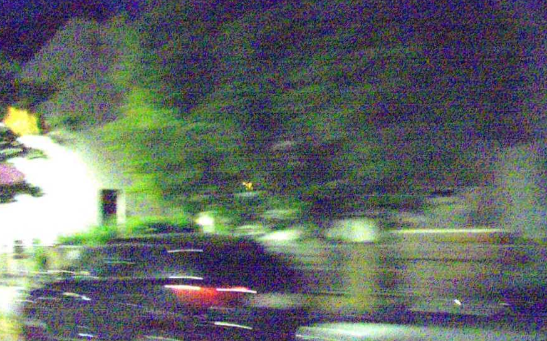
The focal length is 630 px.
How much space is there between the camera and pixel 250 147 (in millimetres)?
9565

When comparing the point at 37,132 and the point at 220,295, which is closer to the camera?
the point at 220,295

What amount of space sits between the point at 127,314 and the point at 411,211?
308 inches

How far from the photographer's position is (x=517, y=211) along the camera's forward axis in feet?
45.7

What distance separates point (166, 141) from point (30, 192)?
2.61 m

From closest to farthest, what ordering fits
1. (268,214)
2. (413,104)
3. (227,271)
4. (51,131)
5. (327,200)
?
(227,271) → (413,104) → (51,131) → (327,200) → (268,214)

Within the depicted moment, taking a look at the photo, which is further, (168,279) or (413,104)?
(413,104)

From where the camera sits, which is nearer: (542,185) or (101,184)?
(542,185)

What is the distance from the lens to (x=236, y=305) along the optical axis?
557cm

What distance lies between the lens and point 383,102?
8.28 m

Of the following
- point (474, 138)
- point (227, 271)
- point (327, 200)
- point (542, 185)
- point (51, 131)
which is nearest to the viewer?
point (227, 271)

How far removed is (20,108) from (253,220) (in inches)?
205

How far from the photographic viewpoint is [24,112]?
35.6ft

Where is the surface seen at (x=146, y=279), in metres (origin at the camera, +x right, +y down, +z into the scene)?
(-1.22, 1.03, 6.00)

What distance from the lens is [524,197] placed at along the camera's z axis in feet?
46.8

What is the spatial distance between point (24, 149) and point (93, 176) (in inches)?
488

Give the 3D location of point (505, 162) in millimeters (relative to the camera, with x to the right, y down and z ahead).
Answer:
(5071, -150, 13553)

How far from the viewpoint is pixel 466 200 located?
14037 millimetres

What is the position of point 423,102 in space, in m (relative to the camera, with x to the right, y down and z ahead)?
(2.03, -0.89, 8.49)

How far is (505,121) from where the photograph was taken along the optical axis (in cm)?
1188

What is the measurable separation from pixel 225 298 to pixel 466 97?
501 centimetres

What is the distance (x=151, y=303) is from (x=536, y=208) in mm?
11689

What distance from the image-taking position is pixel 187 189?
11.6 meters
